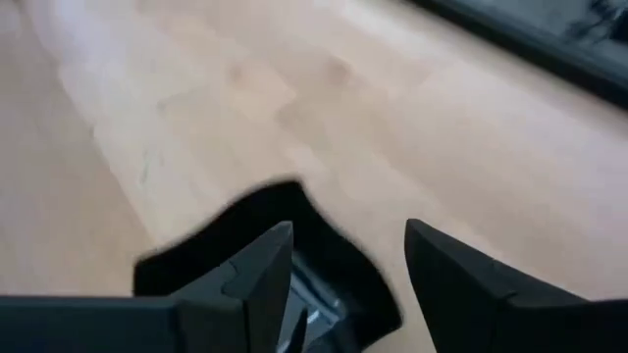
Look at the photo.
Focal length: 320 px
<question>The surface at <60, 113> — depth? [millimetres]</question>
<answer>Roughly 243 millimetres.</answer>
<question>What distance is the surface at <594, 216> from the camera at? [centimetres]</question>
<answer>17.8 centimetres.</answer>
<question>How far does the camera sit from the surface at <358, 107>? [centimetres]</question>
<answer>I'd estimate 23.5 centimetres.</answer>
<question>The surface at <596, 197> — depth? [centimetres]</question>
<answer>18.5 centimetres.</answer>
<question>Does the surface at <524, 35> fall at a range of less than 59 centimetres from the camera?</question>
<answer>yes</answer>
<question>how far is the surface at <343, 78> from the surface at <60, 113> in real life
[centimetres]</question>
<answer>About 22.4 centimetres, straight-line.</answer>
